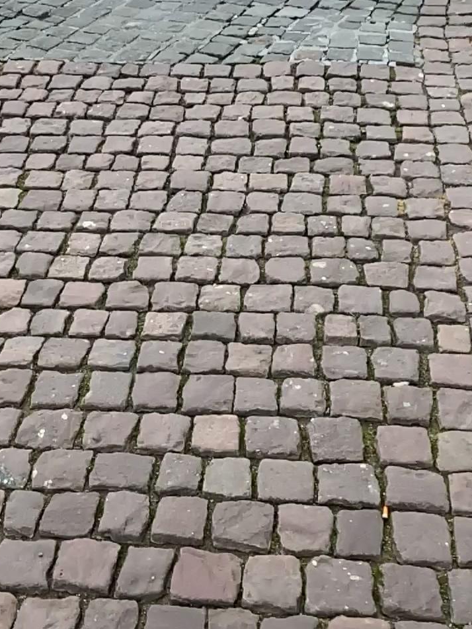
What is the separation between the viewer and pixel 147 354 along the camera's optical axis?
233cm

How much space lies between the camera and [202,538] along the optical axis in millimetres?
1901

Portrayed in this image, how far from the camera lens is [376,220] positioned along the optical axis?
2.76 metres

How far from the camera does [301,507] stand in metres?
1.95

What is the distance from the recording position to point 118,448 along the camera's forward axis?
2.09 m

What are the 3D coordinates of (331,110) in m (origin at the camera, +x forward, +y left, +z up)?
(3.32, -0.31, 0.65)

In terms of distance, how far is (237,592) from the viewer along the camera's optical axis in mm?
1801

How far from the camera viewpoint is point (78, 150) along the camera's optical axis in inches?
123

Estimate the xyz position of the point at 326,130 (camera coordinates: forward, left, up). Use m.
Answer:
(3.20, -0.28, 0.56)

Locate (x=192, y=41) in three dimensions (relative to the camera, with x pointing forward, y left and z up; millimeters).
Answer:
(3820, 160, 1012)

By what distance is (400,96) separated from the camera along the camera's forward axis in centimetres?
341

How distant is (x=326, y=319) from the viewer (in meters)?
2.41
